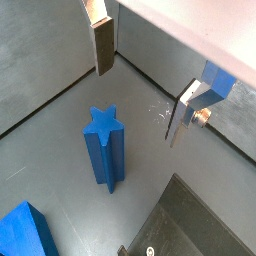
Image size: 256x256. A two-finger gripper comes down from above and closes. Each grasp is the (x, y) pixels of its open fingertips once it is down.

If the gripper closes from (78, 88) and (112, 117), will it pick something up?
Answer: No

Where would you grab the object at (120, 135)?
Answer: [[78, 151], [131, 138]]

